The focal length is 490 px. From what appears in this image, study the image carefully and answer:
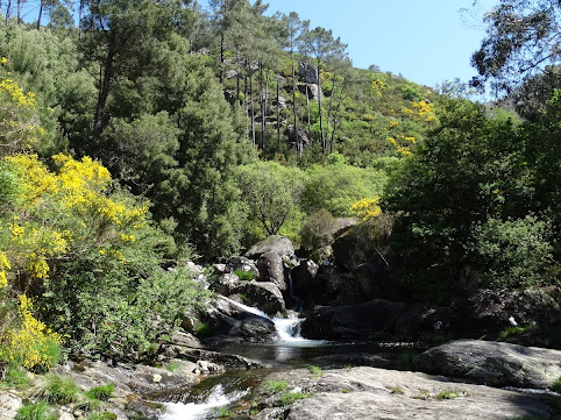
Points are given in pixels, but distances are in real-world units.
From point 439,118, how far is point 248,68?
1480 inches

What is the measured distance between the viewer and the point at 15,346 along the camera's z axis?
936 cm

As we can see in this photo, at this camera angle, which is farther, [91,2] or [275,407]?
[91,2]

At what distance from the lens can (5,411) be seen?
8.42 m

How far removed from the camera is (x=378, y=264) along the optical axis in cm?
2640

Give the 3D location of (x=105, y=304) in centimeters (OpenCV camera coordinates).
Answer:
(-434, 234, 1216)

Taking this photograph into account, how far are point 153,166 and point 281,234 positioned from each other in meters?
13.5

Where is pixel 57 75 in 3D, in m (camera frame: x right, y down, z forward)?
(-14.87, -9.00, 32.88)

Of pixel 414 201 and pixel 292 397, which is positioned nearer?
pixel 292 397

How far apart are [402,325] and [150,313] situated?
448 inches

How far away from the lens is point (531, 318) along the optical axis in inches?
660

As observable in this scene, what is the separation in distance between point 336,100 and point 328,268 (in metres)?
48.7

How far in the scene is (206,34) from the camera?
62.8 meters

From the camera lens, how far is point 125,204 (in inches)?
581

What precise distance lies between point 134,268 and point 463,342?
29.8 feet

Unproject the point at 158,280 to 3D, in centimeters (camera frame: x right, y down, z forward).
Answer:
(-338, 197, 1365)

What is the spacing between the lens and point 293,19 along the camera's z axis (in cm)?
6127

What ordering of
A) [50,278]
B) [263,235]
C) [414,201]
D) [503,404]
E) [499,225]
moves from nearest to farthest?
[503,404] → [50,278] → [499,225] → [414,201] → [263,235]

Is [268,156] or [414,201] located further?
[268,156]

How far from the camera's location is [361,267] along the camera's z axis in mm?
26407

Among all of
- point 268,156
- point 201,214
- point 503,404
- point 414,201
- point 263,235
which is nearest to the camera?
point 503,404

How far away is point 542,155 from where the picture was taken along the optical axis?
21.9 meters

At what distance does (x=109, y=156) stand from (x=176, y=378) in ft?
56.6
